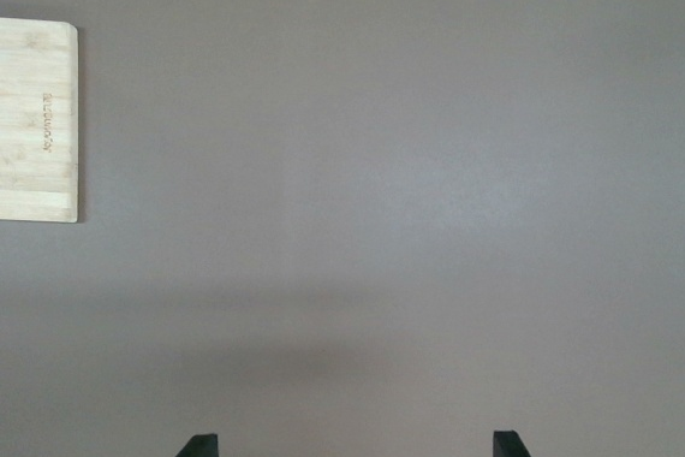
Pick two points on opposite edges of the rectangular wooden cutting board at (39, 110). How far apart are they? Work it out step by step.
Physical size: about 24.0 cm
Edge pixels: (39, 21), (39, 220)
Size in pixels = 220 - 21 = 199 px
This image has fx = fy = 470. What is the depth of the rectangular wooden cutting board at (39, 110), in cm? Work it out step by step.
Depth = focal length * physical size / size in pixels = 470 * 24.0 / 199 = 56.7 cm
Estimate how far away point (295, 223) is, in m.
0.59
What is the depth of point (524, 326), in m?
0.61
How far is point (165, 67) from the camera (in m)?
0.58
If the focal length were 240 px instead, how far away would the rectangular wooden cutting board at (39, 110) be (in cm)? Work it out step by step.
Depth = focal length * physical size / size in pixels = 240 * 24.0 / 199 = 28.9 cm
